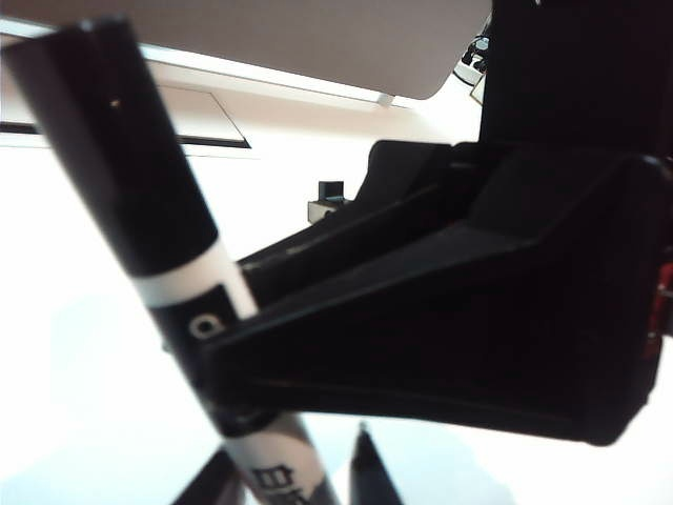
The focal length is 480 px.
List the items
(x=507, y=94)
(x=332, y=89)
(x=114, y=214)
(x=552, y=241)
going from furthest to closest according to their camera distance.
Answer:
(x=332, y=89)
(x=507, y=94)
(x=552, y=241)
(x=114, y=214)

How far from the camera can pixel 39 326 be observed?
233mm

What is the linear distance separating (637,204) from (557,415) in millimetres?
43

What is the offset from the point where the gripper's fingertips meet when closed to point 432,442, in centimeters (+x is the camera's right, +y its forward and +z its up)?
(6.3, 20.1, -7.8)

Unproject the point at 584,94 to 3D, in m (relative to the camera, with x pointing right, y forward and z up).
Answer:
(0.060, 0.121, 0.040)

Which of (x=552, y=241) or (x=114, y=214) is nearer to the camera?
(x=114, y=214)

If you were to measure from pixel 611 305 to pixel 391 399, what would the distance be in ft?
0.17

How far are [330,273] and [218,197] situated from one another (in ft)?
0.97

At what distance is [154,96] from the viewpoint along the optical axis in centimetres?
6.0

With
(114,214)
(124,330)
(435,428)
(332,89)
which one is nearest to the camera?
(114,214)

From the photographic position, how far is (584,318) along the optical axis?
99mm

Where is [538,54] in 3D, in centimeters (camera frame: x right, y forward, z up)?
(5.2, 12.9, 5.4)

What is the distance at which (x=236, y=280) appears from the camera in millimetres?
73

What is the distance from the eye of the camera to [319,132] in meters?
0.55

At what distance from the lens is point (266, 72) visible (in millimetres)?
571

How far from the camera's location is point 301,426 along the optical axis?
0.09m

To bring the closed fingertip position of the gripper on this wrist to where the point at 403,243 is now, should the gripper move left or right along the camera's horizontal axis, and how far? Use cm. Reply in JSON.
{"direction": "right", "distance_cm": 2.3}

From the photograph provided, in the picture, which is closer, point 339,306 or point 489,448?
point 339,306

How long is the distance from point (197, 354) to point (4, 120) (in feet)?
1.13

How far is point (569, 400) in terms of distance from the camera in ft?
0.32

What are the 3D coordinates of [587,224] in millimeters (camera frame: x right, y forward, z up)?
(45, 90, 5)

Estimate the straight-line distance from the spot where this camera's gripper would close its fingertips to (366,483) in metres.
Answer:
0.02

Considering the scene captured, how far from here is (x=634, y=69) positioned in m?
0.11

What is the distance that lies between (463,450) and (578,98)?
9.61 inches

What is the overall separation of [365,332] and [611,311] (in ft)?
0.17

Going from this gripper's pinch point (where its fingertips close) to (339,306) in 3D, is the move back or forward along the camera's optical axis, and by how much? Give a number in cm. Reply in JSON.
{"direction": "back", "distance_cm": 2.0}
